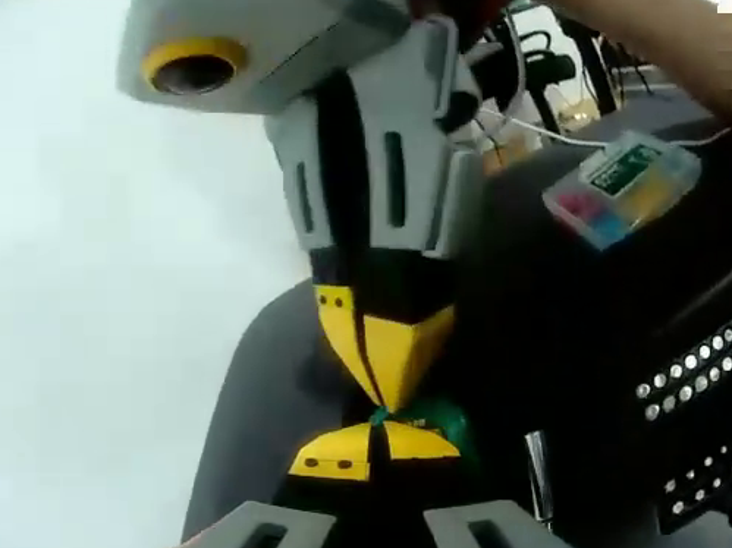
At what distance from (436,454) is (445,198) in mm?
73

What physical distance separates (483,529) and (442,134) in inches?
3.64

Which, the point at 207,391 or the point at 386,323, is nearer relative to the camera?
the point at 386,323

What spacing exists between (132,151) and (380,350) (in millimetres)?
476

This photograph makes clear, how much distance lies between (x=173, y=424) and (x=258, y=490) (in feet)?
0.564

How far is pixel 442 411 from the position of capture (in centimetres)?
11.3

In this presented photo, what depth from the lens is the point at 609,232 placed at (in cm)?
13.0

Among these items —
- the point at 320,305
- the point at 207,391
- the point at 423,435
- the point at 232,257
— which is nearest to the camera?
the point at 423,435

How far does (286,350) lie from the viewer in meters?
0.277

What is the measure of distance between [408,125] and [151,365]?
1.169ft

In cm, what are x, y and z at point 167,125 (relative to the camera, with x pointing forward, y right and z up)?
(41.7, -34.4, 26.3)

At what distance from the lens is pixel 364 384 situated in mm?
121

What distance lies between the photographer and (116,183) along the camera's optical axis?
0.308 m

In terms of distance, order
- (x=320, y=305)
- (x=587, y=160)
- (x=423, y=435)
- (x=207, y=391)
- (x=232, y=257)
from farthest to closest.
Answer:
1. (x=232, y=257)
2. (x=207, y=391)
3. (x=587, y=160)
4. (x=320, y=305)
5. (x=423, y=435)

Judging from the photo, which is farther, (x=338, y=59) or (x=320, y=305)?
(x=320, y=305)

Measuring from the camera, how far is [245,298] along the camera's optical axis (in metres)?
0.450

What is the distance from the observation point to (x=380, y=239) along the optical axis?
91mm

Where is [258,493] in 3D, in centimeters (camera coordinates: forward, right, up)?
(17.0, -7.7, -15.3)

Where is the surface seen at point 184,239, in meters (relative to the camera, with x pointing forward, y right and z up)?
(0.388, -0.259, 0.052)

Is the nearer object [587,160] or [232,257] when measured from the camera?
[587,160]

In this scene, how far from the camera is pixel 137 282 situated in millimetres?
302

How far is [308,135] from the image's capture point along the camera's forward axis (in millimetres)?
104

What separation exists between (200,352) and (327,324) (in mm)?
304
